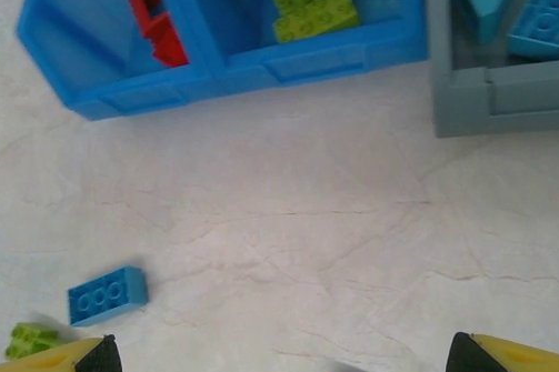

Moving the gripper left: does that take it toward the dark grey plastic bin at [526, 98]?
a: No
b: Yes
a
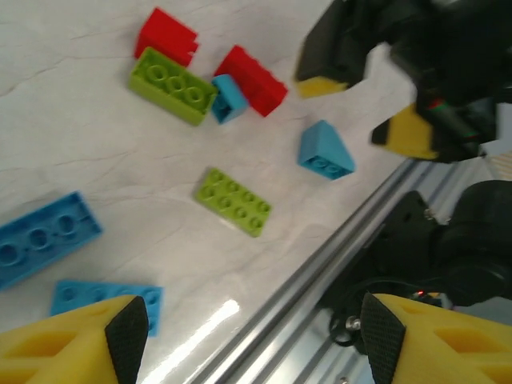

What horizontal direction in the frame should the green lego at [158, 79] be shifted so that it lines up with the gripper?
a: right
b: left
a
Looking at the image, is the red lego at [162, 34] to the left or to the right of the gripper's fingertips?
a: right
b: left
b
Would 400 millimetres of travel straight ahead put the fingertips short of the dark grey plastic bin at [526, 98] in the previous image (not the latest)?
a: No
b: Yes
a
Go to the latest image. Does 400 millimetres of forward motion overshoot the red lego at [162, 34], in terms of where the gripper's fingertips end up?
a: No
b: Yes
b
